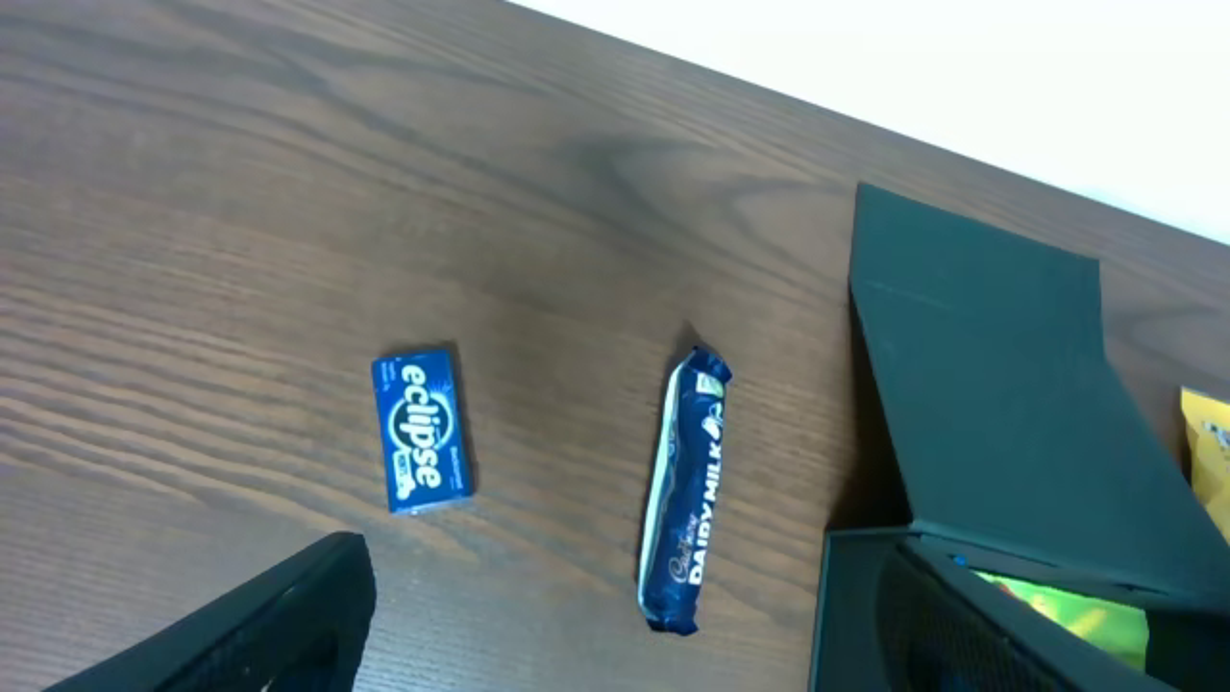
<question>If the blue Eclipse packet near column 421, row 429 slid into the blue Dairy Milk bar, which way would the blue Dairy Milk bar get knocked from the camera's view, right or left?
(a) left (b) right</question>
<answer>(b) right</answer>
<question>Taking x as the pixel column, increasing rightward, which object would argmax over x return: the blue Dairy Milk bar or the blue Eclipse packet near column 421, row 429?
(a) the blue Dairy Milk bar (b) the blue Eclipse packet</question>
<answer>(a) the blue Dairy Milk bar</answer>
